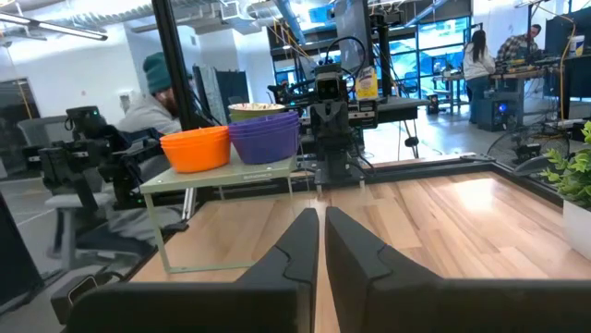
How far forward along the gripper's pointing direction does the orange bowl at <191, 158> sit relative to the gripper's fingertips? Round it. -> Around 36 centimetres
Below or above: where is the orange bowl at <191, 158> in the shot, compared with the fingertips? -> Above
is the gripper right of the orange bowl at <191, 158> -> Yes
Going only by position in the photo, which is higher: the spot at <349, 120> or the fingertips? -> The spot at <349, 120>
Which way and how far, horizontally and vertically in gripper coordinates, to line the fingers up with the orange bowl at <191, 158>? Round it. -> 18 centimetres to the left, 10 centimetres down
